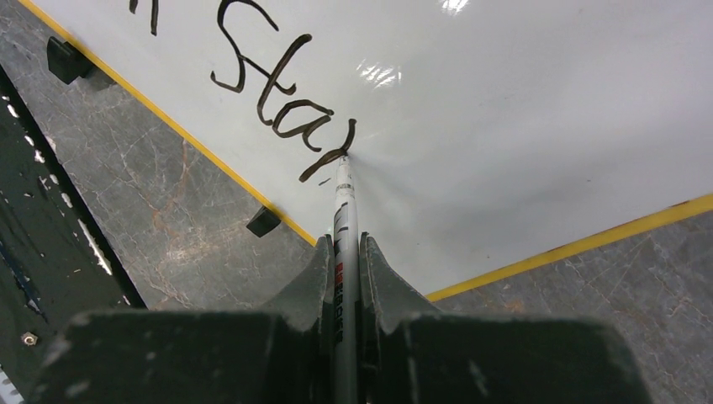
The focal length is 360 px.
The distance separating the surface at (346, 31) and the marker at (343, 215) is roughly 73 mm.
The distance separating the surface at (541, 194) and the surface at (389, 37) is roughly 88 mm.
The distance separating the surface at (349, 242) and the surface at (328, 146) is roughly 71 mm.
